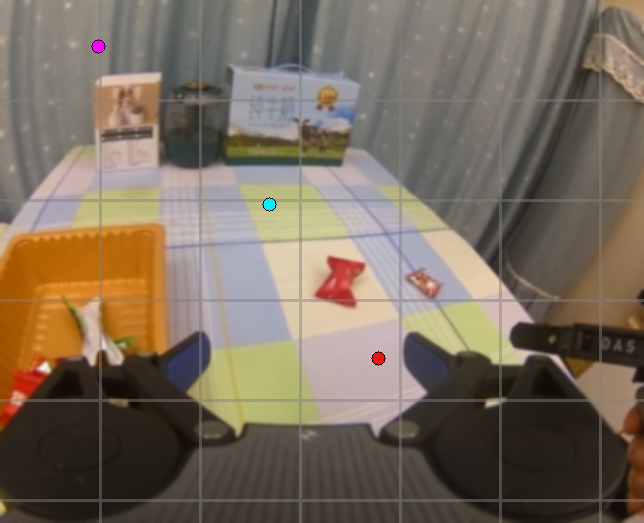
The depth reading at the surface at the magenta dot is 20.1 inches.
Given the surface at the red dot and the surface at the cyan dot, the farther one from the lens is the surface at the cyan dot.
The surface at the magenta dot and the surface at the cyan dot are 23.8 inches apart.
